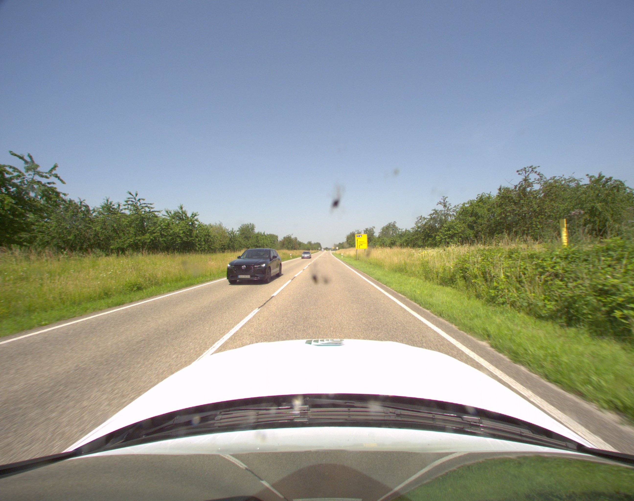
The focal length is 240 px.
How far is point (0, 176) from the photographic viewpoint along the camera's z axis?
41.4 feet

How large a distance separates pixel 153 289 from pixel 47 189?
11997 mm

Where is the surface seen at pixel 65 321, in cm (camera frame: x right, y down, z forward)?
(-600, 167, 556)

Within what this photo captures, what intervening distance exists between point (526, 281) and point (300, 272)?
41.2 feet

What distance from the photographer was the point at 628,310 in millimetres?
3534

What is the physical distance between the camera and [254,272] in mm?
11566

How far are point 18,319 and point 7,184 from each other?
13.6 m

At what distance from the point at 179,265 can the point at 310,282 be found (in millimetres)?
8521

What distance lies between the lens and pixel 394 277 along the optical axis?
1174 centimetres

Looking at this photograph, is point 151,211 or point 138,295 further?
point 151,211

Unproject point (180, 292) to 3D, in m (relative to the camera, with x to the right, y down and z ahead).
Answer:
(-5.36, 1.65, 9.00)

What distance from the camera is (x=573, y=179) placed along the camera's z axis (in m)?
38.0

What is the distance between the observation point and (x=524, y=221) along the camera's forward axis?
2117 cm

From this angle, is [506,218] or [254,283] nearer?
[254,283]

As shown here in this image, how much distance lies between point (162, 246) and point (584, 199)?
4503 centimetres

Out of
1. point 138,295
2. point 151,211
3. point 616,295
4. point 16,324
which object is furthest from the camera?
point 151,211

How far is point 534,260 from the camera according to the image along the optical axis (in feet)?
23.3

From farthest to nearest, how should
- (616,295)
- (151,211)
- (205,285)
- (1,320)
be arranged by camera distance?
(151,211), (205,285), (1,320), (616,295)

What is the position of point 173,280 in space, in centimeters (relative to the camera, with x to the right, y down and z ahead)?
(-785, 163, 1262)

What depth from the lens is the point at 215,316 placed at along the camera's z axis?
5579mm

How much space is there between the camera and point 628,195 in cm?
2269

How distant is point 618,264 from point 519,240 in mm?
4036

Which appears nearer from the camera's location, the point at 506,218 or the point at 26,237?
the point at 26,237
